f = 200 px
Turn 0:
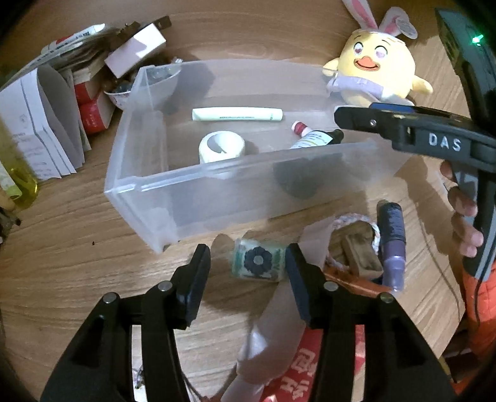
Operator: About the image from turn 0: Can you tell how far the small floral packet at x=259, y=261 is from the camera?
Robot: About 12.0 cm.
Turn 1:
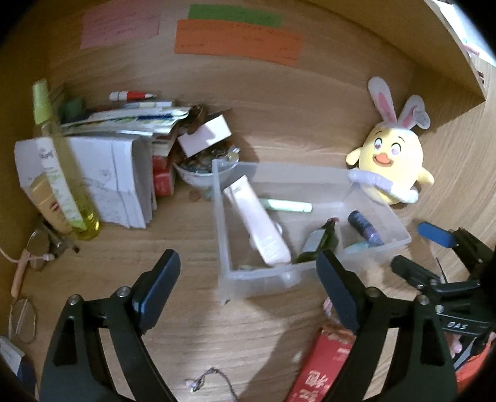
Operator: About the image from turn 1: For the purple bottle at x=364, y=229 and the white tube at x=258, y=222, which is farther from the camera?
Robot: The purple bottle.
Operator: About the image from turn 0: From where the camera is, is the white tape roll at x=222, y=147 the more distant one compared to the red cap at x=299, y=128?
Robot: No.
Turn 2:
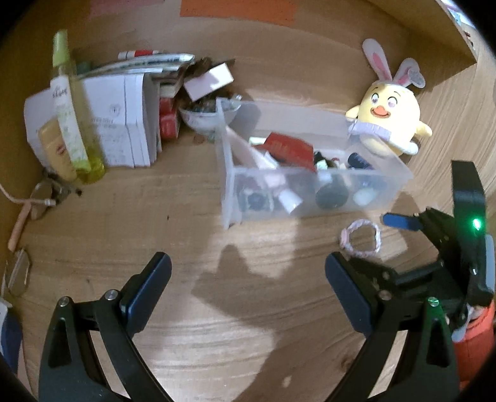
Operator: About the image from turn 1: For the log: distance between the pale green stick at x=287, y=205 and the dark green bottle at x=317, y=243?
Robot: About 9.3 cm.
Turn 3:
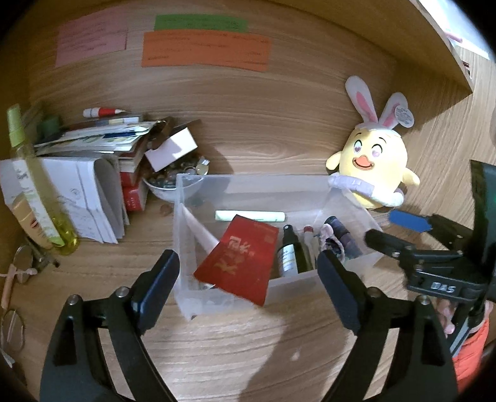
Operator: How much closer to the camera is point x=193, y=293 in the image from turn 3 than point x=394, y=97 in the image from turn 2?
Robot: 13.9 cm.
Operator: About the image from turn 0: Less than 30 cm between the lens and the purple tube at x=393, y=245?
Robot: Yes.
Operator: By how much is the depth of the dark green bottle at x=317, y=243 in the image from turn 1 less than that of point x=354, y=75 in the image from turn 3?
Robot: 6.8 cm.
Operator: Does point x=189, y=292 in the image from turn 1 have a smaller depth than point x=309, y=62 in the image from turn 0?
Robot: Yes.
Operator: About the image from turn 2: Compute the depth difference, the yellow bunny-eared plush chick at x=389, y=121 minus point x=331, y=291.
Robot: About 12.9 cm.
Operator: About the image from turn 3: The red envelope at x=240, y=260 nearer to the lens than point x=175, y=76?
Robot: Yes.
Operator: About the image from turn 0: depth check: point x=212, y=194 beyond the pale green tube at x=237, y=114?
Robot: No.
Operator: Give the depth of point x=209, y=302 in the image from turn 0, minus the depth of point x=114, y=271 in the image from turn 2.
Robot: -3.2 cm.
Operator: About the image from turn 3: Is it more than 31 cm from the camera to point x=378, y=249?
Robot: No.
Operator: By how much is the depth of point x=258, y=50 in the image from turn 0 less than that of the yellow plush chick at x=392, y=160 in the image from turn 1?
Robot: 4.1 cm.
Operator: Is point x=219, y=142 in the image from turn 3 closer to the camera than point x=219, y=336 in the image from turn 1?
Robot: No.
